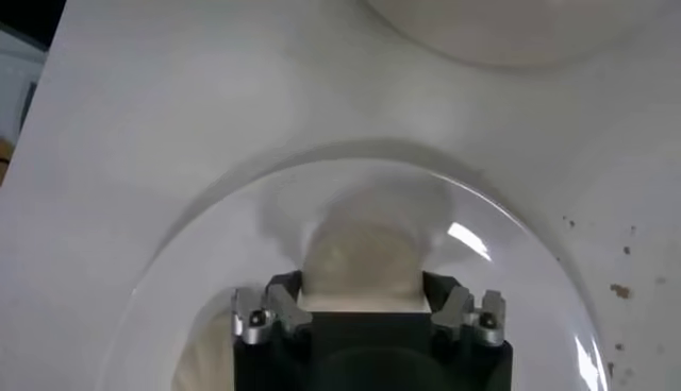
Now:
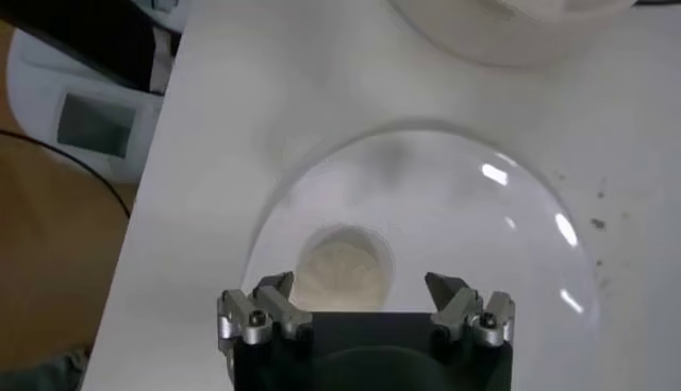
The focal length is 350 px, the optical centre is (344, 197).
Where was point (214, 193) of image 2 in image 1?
[91, 232]
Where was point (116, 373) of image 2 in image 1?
out of view
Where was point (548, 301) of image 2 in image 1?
out of view
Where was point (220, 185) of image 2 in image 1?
[101, 221]
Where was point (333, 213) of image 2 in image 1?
[246, 266]
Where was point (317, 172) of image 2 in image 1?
[222, 211]
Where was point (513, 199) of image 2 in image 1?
[499, 255]
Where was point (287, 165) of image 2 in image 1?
[192, 196]
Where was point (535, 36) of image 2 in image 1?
[545, 26]
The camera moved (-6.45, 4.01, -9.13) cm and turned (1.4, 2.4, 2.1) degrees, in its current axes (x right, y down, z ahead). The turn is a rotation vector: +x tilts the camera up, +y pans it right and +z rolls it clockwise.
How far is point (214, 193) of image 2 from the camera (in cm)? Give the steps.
In image 1: (91, 232)
Lens distortion: small
Corrected for the turn = (91, 232) rotated by (-1.4, -2.4, -2.1) degrees = (69, 252)
Parallax in x = 69 - 214 = -145 px
Pixels from centre = 69 - 344 = -275 px
Depth = (focal length * move right - pixels from centre * move ahead) / parallax = (350 * (-6.45) - (-275) * (-9.13)) / (-145) = (-2257.5 - 2510.75) / (-145) = -4768.25 / (-145) = 32.9 cm
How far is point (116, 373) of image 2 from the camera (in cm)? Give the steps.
In image 1: out of view, so can't triangulate
Depth by eye ≈ 29.8 cm
